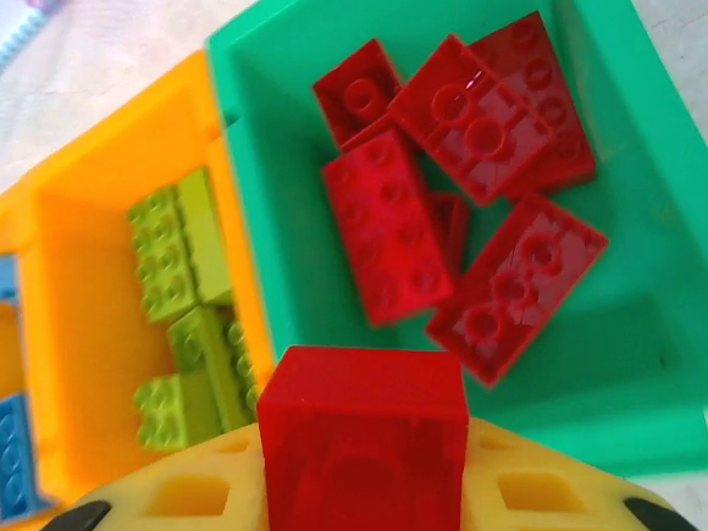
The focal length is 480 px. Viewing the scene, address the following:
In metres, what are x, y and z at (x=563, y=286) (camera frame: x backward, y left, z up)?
(-0.161, -0.071, -0.007)

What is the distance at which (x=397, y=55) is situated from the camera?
18.5cm

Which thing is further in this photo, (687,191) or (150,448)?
(150,448)

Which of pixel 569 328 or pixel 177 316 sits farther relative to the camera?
pixel 177 316

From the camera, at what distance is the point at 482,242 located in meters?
0.19

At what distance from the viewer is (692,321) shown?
0.427 ft

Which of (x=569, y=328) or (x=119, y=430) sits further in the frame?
(x=119, y=430)

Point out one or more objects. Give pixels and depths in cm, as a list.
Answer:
- orange bin (81,303): 21.7 cm
- green bin (636,156): 12.1 cm

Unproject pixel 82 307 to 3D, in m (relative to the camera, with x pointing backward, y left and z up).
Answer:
(-0.217, 0.124, -0.019)

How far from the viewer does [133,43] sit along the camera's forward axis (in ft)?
1.04

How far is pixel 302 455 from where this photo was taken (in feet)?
0.21

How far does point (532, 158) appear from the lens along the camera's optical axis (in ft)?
0.50

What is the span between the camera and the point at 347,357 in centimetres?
7.3

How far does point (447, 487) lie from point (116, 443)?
19.3 centimetres

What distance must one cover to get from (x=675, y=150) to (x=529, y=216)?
0.214 feet

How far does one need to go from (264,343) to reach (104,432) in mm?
109

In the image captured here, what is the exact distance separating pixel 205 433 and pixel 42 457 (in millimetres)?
65

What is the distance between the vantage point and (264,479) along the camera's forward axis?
0.224 feet
